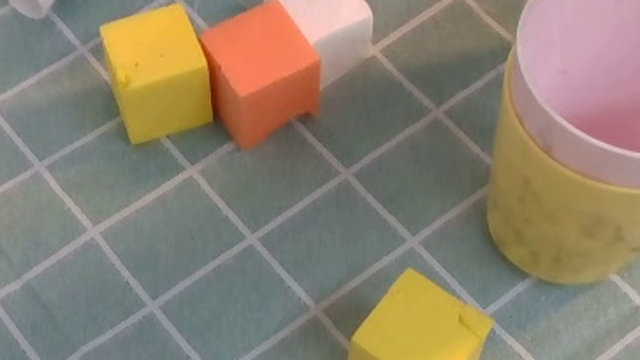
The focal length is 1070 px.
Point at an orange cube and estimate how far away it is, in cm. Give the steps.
Location: (262, 62)
Opposite edges: (231, 19), (288, 122)
Size in pixels = sqrt((288 - 231)**2 + (122 - 19)**2) = 118 px
Real size ~ 4.6 cm
Distance from the camera = focal length * real size / size in pixels = 1070 * 4.6 / 118 = 41.7 cm
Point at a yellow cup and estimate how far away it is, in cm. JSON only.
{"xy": [572, 229], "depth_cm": 34.9}
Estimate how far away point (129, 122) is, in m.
0.428
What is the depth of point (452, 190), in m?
0.426
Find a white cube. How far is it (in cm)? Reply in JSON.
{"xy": [329, 9], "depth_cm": 43.0}
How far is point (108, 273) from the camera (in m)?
0.416
